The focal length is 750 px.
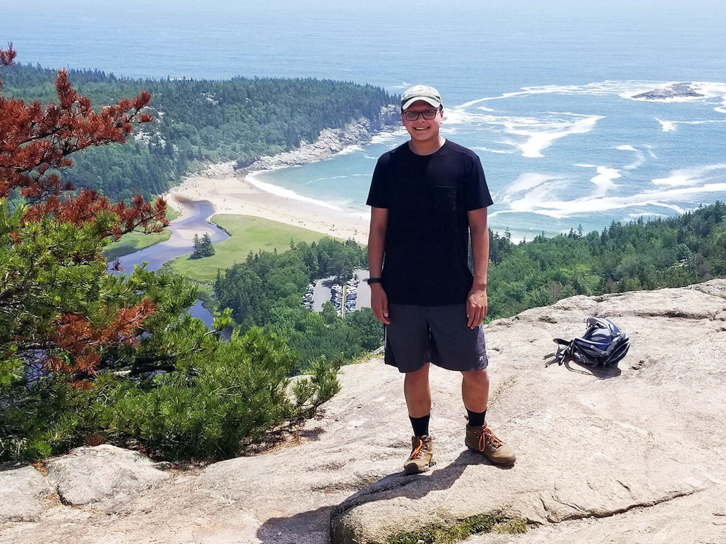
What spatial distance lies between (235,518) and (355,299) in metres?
62.3

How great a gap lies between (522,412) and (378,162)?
124 inches

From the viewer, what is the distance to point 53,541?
5.09m

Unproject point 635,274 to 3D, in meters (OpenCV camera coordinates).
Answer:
(19.86, 0.21, 53.90)

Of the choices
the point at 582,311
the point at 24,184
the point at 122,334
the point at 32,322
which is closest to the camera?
the point at 32,322

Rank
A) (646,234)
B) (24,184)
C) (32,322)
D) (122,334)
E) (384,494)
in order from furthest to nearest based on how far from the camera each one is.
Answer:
(646,234)
(24,184)
(122,334)
(32,322)
(384,494)

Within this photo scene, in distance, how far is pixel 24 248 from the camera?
6289 mm

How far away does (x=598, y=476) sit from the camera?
5161 millimetres

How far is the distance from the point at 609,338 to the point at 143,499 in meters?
5.01

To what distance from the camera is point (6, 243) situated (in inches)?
249

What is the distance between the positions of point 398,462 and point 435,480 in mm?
965

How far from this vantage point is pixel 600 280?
5499 centimetres

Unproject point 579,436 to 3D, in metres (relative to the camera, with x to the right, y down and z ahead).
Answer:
(1.66, 1.26, 5.70)

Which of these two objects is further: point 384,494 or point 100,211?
point 100,211

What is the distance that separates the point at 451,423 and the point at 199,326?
3440 mm

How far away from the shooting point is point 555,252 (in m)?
59.6

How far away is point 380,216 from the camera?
494 centimetres

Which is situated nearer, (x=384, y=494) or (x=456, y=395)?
(x=384, y=494)

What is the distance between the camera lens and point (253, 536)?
195 inches

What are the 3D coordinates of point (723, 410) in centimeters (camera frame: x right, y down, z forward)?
(318, 123, 649)

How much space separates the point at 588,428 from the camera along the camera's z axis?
5855 mm

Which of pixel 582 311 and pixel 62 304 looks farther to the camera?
pixel 582 311

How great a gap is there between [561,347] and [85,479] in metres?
5.59
